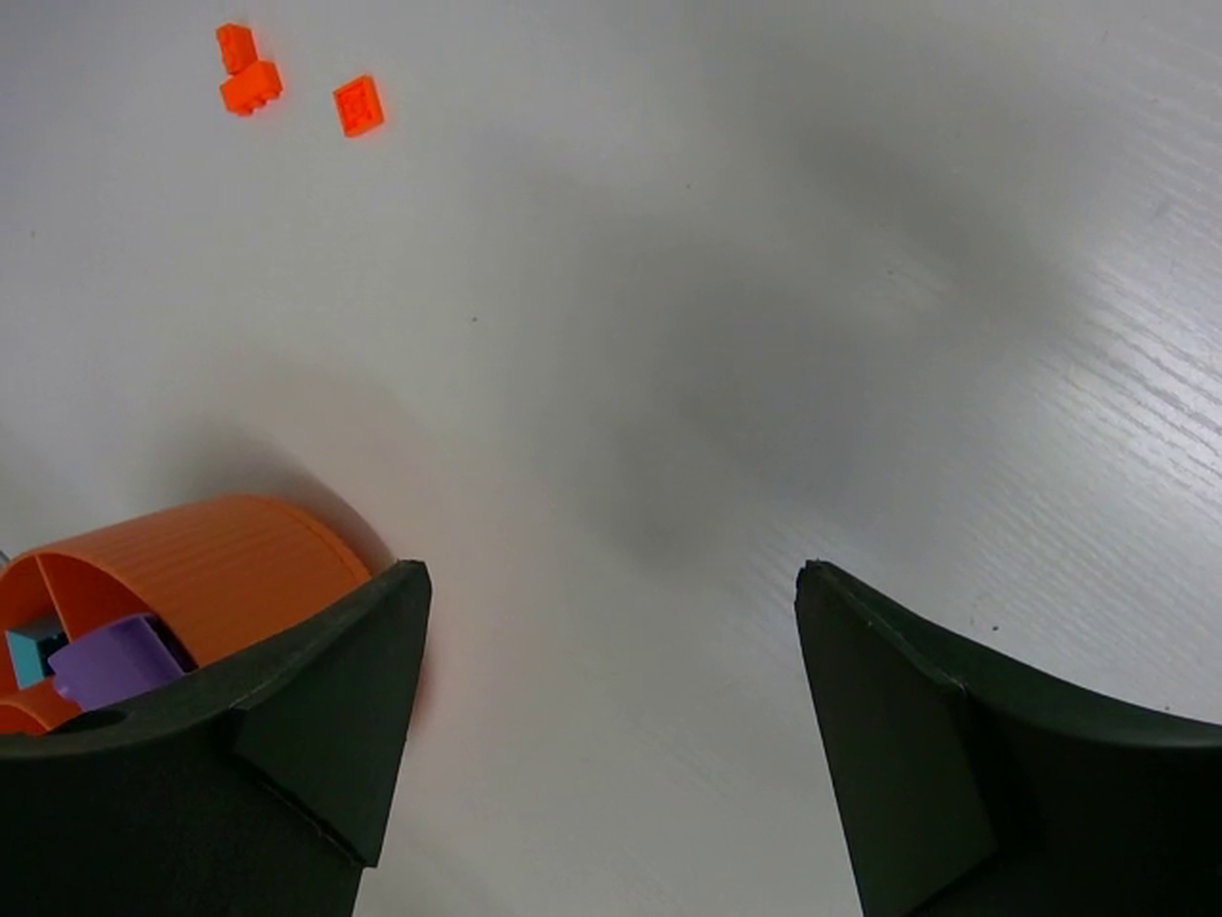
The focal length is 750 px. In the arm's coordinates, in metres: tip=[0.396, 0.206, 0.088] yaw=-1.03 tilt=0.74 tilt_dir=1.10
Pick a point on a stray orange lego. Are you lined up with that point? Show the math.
Stray orange lego: at (358, 104)
Going straight down, the gripper lands at: (753, 462)
Offset right in the picture ~ -0.148 m
Offset up in the picture ~ 0.118 m
Picture right, in the arm's axes = (cos(yaw), sin(yaw)) = (cos(-1.03), sin(-1.03)) = (0.515, -0.857)
Picture up, in the arm's axes = (-sin(yaw), cos(yaw)) = (0.857, 0.515)
Move = offset right * picture right + offset up * picture up = -0.148 * (0.515, -0.857) + 0.118 * (0.857, 0.515) = (0.025, 0.188) m
Goal = tip + move = (0.396, 0.206) + (0.025, 0.188) = (0.421, 0.394) m
Length of the move = sqrt(0.025**2 + 0.188**2) = 0.190 m
Lined up (within 0.02 m)? 0.190 >= 0.02, so no
